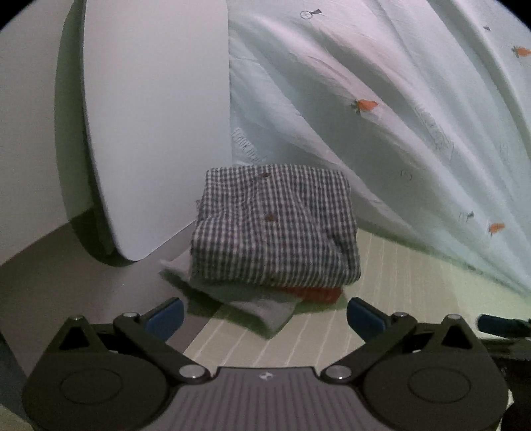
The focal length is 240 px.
(1) To reach the plain white board near column 156, row 109, which way would the red garment near column 319, row 293 need to slide across the image, right or left?
Solution: left
(2) Getting the plain white board near column 156, row 109 to the blue-and-white checked shirt near column 275, row 229 means moving it which way on screen, right or left?
Solution: right
(3) To land on the blue-and-white checked shirt near column 275, row 229, should the plain white board near column 156, row 109 move up or down on screen?
Solution: down
(4) The red garment near column 319, row 293 stays where it is. Does the plain white board near column 156, row 109 need to move up or down in the image to get there?
Solution: down
(5) Does the blue-and-white checked shirt near column 275, row 229 have a width above 17 centimetres? (Y/N)
Solution: Y
